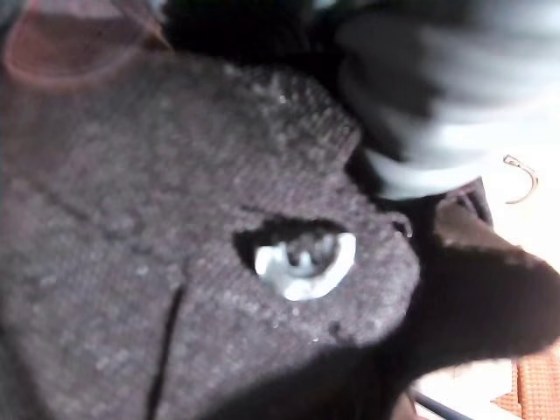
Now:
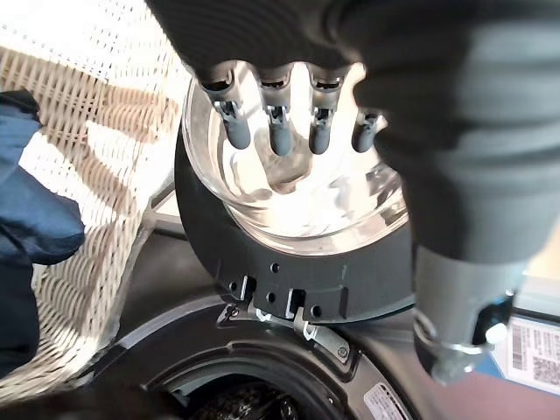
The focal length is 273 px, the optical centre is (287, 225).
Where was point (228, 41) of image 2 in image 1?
moved
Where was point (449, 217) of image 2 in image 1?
on the gripper
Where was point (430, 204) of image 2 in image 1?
on the gripper
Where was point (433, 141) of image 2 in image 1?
on the gripper
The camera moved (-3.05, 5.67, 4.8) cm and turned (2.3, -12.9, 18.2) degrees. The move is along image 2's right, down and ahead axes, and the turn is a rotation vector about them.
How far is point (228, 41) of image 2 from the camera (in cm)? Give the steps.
Match in image 1: it moved, so can't triangulate
Depth ≈ 7.2 cm
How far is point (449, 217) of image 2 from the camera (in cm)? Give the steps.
Match in image 1: it moves with the camera, so can't triangulate
Depth ≈ 6.0 cm
